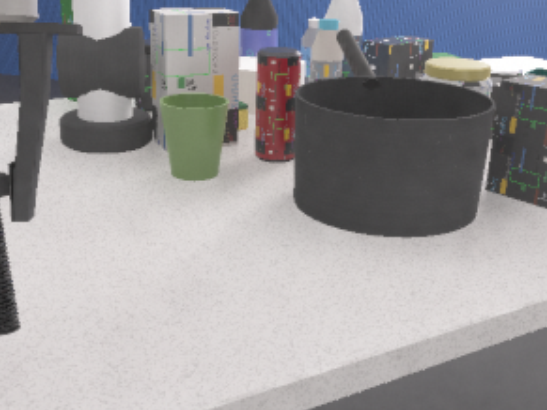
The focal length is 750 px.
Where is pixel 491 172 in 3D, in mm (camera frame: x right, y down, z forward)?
(243, -37, 837)

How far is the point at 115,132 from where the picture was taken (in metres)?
0.92

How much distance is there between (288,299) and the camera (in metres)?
0.59

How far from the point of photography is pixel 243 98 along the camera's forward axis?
1134 millimetres

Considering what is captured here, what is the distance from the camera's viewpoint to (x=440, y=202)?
0.71m

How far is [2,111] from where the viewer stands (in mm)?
1112

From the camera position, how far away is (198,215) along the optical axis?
74.9cm

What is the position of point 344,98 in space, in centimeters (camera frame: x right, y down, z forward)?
(8.1, -12.1, 85.2)

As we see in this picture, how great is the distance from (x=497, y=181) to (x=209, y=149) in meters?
0.32

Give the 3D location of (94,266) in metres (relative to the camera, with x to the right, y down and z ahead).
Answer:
(-0.152, 0.052, 0.632)

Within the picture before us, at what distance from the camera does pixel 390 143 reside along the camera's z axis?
678mm

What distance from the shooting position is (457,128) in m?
0.68

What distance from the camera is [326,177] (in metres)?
0.72
